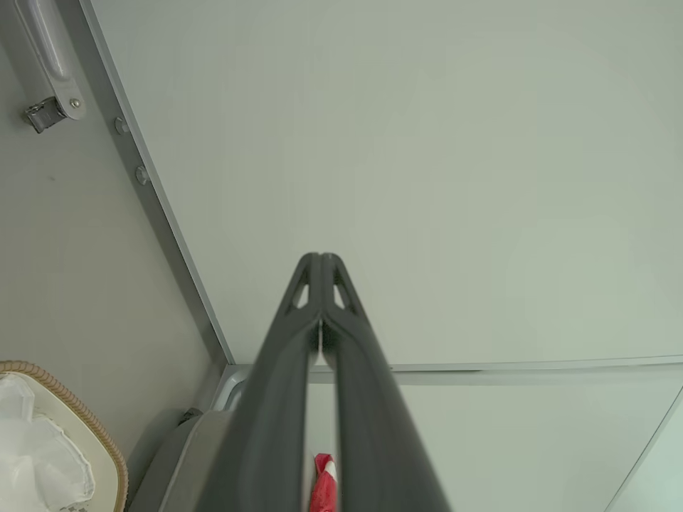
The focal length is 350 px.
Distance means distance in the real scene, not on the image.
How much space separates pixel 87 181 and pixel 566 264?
2.765 feet

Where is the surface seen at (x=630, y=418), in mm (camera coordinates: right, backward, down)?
(733, -922, 413)

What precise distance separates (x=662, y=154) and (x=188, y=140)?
2.385 ft

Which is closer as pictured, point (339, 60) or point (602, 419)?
point (339, 60)

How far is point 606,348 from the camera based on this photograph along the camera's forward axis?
2.613ft

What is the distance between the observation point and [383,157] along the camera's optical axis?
0.566 meters

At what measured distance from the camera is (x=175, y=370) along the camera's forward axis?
2.365 feet

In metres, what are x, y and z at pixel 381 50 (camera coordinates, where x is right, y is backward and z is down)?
(0.056, -0.474, -0.285)

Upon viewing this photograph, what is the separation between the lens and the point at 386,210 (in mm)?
623

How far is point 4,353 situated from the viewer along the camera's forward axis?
1.237 ft

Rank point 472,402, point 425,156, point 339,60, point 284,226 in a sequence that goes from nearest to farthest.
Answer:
point 339,60
point 425,156
point 284,226
point 472,402

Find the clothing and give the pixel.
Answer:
(324,491)

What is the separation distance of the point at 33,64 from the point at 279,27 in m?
0.329

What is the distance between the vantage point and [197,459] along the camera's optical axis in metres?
0.587

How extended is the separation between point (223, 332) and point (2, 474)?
1.640ft

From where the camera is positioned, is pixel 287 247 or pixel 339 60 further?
pixel 287 247

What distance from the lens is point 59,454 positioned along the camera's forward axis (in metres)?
0.365

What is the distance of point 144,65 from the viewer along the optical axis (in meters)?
0.488
